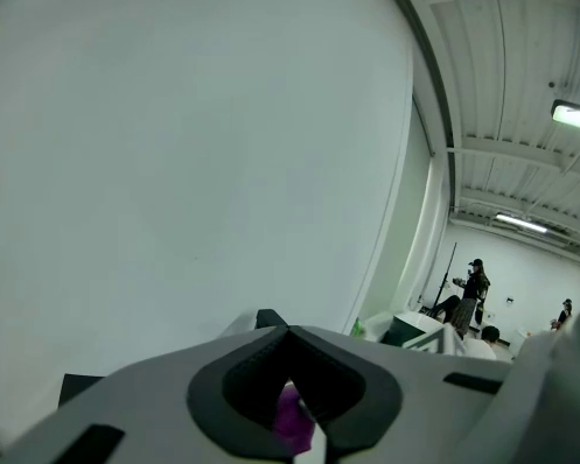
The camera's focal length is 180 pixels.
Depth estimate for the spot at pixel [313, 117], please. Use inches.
About 14 inches

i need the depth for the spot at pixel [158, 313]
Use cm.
About 24 centimetres

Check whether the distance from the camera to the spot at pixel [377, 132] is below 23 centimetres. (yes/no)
No

